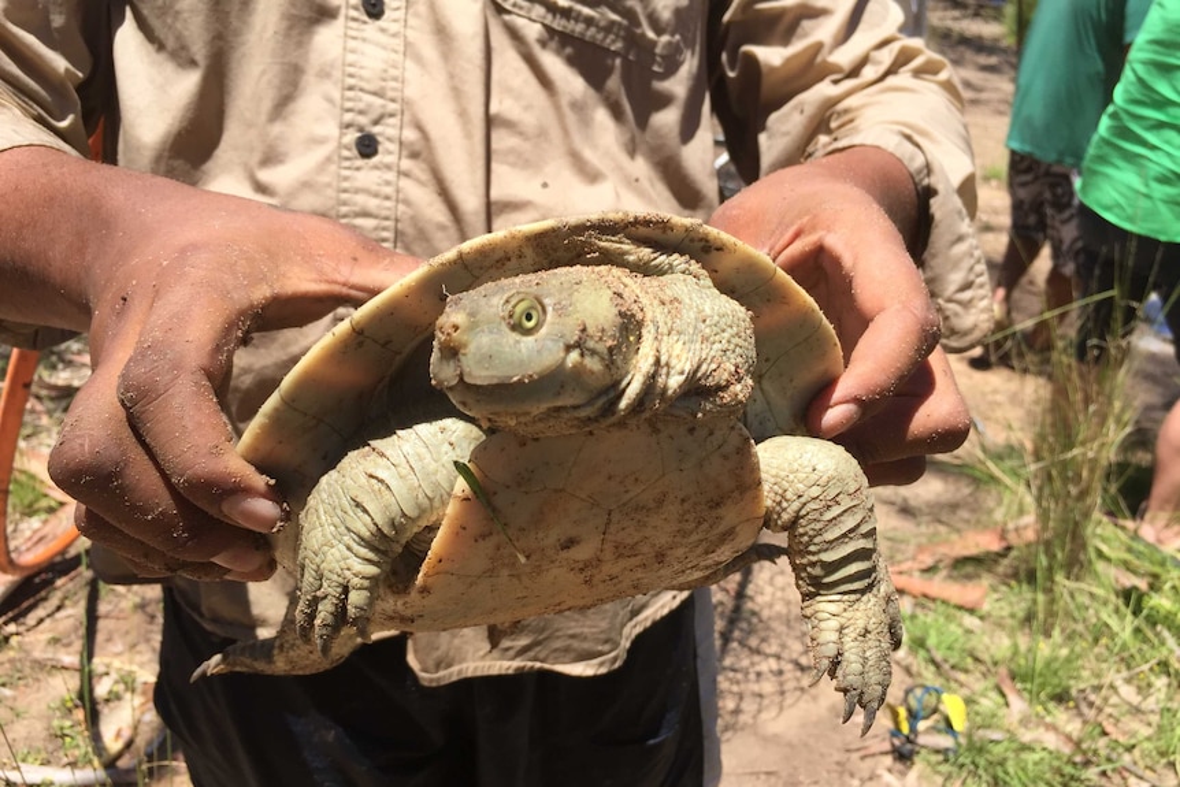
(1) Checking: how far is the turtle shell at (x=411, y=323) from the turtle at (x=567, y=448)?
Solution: 6.4 centimeters
